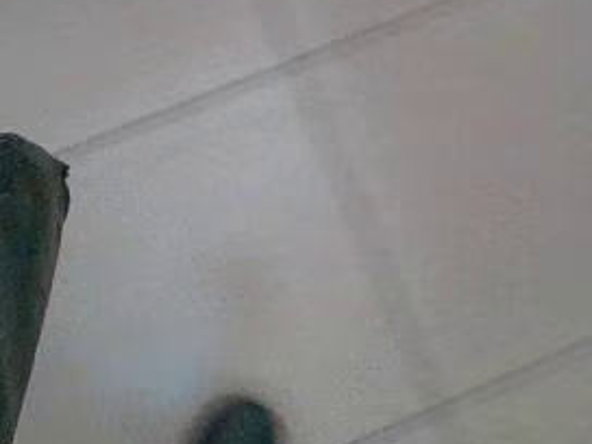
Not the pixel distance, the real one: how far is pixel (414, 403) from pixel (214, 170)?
0.242 m
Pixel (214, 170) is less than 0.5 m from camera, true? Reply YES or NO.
NO
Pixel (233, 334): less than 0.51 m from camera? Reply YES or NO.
NO
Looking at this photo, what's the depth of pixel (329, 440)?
0.694 m
